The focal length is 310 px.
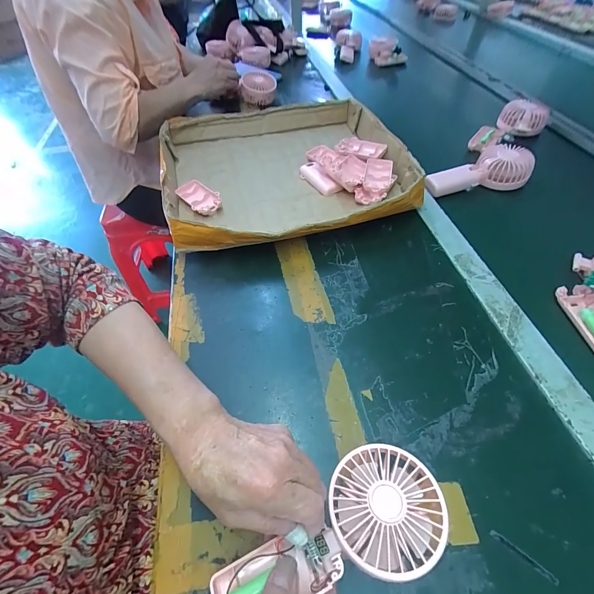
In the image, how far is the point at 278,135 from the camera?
2.315 ft

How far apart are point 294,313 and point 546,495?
0.303m

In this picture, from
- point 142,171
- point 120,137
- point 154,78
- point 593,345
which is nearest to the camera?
point 593,345

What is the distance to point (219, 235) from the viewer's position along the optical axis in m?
0.424

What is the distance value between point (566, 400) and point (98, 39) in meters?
0.874

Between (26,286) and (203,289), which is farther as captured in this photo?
(203,289)

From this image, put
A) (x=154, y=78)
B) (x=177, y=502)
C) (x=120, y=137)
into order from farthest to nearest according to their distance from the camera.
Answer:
(x=154, y=78) → (x=120, y=137) → (x=177, y=502)

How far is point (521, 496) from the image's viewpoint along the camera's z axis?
276 millimetres

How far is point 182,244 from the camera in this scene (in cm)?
43.7

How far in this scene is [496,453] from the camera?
0.978 ft

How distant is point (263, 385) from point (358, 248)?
25.3 centimetres

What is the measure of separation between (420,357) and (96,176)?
35.54 inches

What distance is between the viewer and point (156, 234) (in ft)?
3.419

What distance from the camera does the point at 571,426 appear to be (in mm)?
307

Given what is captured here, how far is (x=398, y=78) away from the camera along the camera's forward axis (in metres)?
1.059

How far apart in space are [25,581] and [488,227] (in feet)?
2.414

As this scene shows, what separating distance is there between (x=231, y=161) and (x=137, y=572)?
63.2cm

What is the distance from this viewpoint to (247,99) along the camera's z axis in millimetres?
838

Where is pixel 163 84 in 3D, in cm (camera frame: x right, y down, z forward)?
(-30.7, -49.0, 71.6)

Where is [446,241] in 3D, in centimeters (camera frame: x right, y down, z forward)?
(22.9, -8.5, 47.7)

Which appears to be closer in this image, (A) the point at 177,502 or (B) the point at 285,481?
(B) the point at 285,481

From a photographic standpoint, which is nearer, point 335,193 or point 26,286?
point 26,286

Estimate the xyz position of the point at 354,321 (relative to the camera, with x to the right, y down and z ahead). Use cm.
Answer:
(7.3, 3.0, 39.3)
